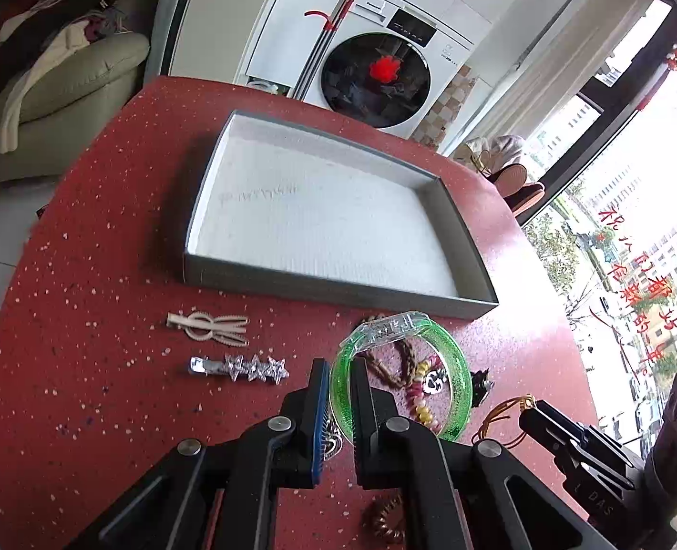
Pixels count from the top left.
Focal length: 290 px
Prompt: Depth reading at the spot at pixel (476, 308)? I need it in cm.
Response: Somewhere near 26.7 cm.

Prompt: Depth reading at the spot at pixel (367, 416)? I need it in cm.
Response: Somewhere near 8.0 cm.

Prompt: Depth reading at the spot at pixel (148, 243)? I need it in cm.
Response: Somewhere near 18.8 cm.

